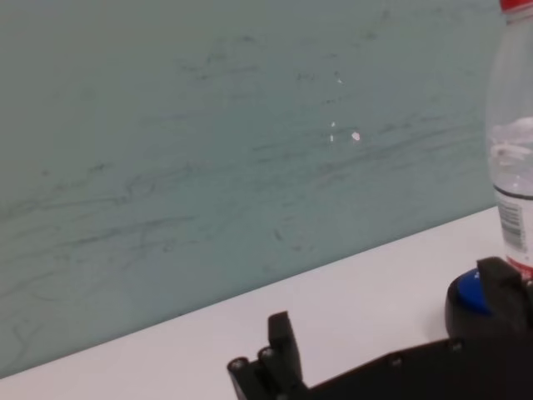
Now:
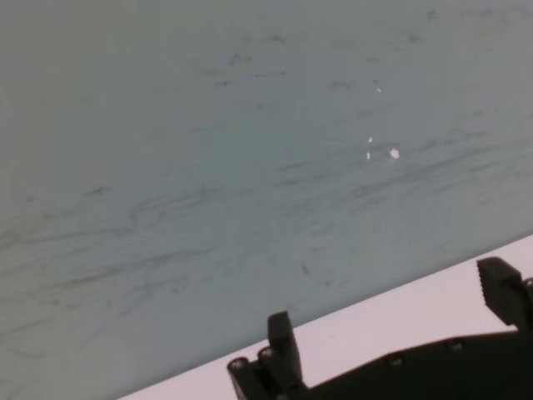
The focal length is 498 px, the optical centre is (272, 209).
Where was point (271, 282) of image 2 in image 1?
[248, 246]
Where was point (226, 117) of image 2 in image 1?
[206, 105]
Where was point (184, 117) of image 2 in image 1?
[170, 106]
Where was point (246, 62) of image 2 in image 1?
[222, 59]
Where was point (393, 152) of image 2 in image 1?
[354, 134]
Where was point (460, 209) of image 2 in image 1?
[418, 185]
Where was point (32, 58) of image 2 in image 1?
[46, 59]
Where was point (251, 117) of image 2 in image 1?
[227, 106]
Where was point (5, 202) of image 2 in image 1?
[26, 175]
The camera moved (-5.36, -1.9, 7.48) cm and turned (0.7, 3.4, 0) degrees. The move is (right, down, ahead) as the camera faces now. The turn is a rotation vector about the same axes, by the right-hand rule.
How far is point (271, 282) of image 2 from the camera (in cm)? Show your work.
Same point in image 1: (248, 246)
Lens distortion: small
Without the rotation = (248, 246) rotated by (-0.7, -3.4, 0) degrees = (218, 252)
Shift in x = 218 - 271 = -53 px
Pixels from centre = 218 - 272 = -54 px
Depth = (focal length * move right - pixels from centre * move ahead) / shift = (498 * (-5.36) - (-54) * 7.48) / (-53) = (-2669.28 - (-403.92)) / (-53) = -2265.36 / (-53) = 42.7 cm
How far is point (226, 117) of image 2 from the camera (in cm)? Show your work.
Same point in image 1: (206, 105)
Lens distortion: small
Without the rotation = (206, 105) rotated by (-0.7, -3.4, 0) degrees = (176, 110)
Shift in x = 176 - 226 = -50 px
Pixels from centre = 176 - 272 = -96 px
Depth = (focal length * move right - pixels from centre * move ahead) / shift = (498 * (-5.36) - (-96) * 7.48) / (-50) = (-2669.28 - (-718.08)) / (-50) = -1951.2 / (-50) = 39.0 cm
